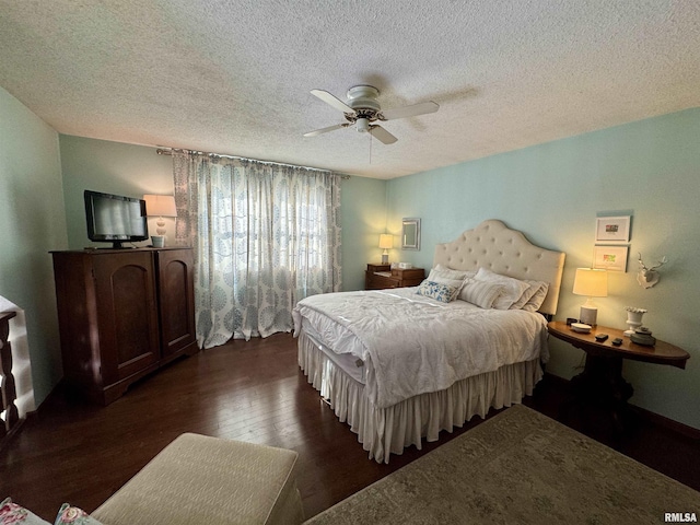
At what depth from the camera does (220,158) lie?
3.50m

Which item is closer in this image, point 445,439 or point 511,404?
point 445,439

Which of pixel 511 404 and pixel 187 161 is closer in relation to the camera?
pixel 511 404

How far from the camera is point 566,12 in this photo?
121 centimetres

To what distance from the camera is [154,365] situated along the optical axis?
269 centimetres

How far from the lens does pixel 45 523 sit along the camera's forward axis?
613 millimetres

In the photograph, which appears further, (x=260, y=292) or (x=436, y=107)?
(x=260, y=292)

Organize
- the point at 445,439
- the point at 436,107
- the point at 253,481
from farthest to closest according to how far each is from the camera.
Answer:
the point at 445,439, the point at 436,107, the point at 253,481

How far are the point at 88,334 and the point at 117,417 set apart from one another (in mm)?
699

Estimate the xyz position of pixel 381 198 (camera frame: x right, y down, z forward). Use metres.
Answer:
(0.56, -1.14, 4.93)

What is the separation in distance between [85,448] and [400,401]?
2.07 meters

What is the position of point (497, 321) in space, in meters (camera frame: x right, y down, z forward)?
(1.20, 0.48, 2.26)

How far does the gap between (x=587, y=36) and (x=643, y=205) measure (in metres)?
1.65

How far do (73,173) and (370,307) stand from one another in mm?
3364

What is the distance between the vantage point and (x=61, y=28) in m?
1.35

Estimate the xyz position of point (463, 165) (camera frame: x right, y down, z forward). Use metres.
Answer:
(1.49, -1.28, 3.64)

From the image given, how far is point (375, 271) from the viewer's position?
461 centimetres

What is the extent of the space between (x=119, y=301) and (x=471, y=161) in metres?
4.07

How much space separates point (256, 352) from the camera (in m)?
3.35

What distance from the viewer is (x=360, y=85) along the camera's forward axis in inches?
70.6

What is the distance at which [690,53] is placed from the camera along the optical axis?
1.44m

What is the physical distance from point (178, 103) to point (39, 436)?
8.31ft

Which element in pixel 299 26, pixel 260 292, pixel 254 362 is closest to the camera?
pixel 299 26
